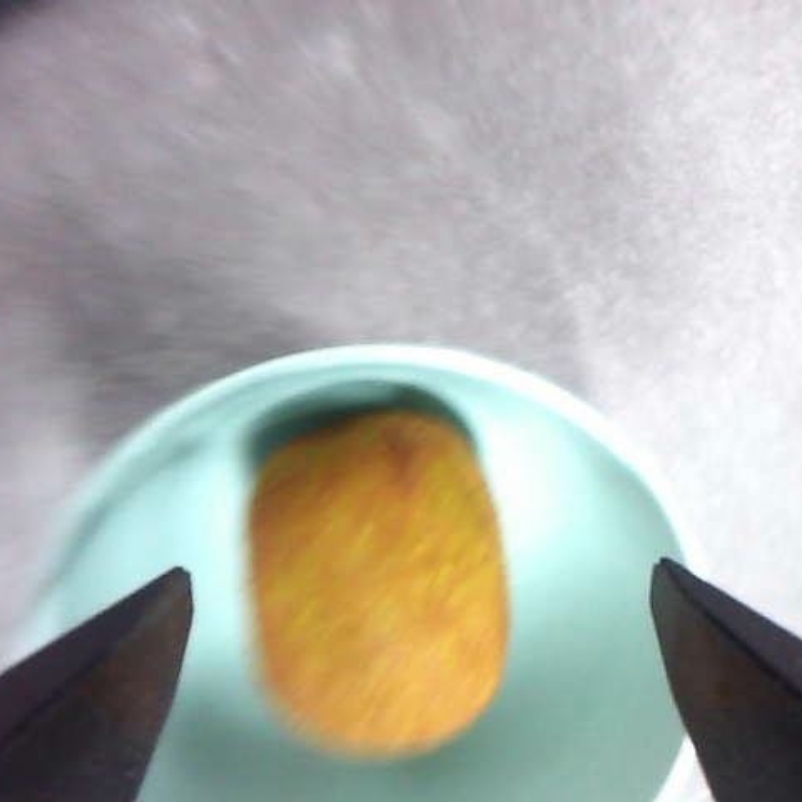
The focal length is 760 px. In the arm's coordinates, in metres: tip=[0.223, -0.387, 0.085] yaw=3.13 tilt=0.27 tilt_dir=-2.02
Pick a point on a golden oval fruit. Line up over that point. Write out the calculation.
Golden oval fruit: at (381, 577)
Where the gripper would land: (418, 546)
Error right in the image ≈ -0.007 m
Error up in the image ≈ -0.006 m
Image right, in the arm's axes = (cos(yaw), sin(yaw)) = (cos(3.13), sin(3.13)) = (-1.000, 0.012)
Image up, in the arm's axes = (-sin(yaw), cos(yaw)) = (-0.012, -1.000)
Move = error right * image right + error up * image up = -0.007 * (-1.000, 0.012) + (-0.006) * (-0.012, -1.000) = (0.007, 0.006) m
Goal = tip + move = (0.223, -0.387) + (0.007, 0.006) = (0.230, -0.381) m
Distance to move = sqrt(0.007^2 + 0.006^2) = 0.009 m
Lined up to begin with (within 0.02 m)? 0.009 < 0.02, so yes
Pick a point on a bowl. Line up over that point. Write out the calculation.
Bowl: at (597, 670)
Where the gripper would land: (418, 546)
Error right in the image ≈ 0.051 m
Error up in the image ≈ -0.047 m
Image right, in the arm's axes = (cos(yaw), sin(yaw)) = (cos(3.13), sin(3.13)) = (-1.000, 0.012)
Image up, in the arm's axes = (-sin(yaw), cos(yaw)) = (-0.012, -1.000)
Move = error right * image right + error up * image up = 0.051 * (-1.000, 0.012) + (-0.047) * (-0.012, -1.000) = (-0.050, 0.048) m
Goal = tip + move = (0.223, -0.387) + (-0.050, 0.048) = (0.173, -0.339) m
Distance to move = sqrt((-0.050)^2 + 0.048^2) = 0.069 m
Lined up to begin with (within 0.02 m)? 0.069 >= 0.02, so no
